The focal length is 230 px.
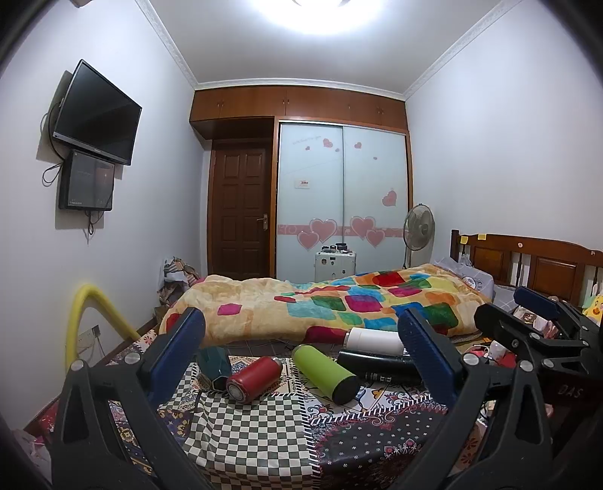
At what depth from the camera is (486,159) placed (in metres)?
1.181

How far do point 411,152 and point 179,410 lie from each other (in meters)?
2.873

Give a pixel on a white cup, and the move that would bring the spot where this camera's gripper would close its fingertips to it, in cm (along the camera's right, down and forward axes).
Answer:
[372, 339], offset (16.0, 18.3, 34.2)

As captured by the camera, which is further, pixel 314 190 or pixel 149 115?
pixel 314 190

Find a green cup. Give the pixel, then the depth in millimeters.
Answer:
(325,372), 376 millimeters

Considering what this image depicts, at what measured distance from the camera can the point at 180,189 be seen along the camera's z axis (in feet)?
7.179

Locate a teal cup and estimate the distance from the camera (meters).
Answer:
(212,368), 0.377 meters

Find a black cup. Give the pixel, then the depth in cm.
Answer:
(377, 368), 39.7 cm

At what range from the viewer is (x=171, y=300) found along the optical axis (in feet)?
5.813

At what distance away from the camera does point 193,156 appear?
246.3 cm

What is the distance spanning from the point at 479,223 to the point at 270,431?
1789 millimetres

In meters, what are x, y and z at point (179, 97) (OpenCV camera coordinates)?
(-1.261, -1.500, 1.792)

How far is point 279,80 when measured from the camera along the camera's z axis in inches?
84.90

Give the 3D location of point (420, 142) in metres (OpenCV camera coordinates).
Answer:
(1.286, -1.082, 2.104)

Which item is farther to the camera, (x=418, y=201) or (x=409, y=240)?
(x=418, y=201)

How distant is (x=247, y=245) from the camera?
2.943 meters

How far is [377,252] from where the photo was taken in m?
2.421

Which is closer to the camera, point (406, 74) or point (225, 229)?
point (406, 74)

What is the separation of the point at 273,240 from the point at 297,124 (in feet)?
4.225

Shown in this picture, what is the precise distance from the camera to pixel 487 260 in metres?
1.231

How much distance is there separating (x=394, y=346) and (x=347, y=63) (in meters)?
2.438

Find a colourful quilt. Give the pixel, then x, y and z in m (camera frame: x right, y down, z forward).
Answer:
(320, 305), at (0.075, 0.251, 0.898)

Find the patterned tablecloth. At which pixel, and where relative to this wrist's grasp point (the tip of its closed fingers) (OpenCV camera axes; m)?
(248, 433), offset (-0.084, 0.265, 0.134)
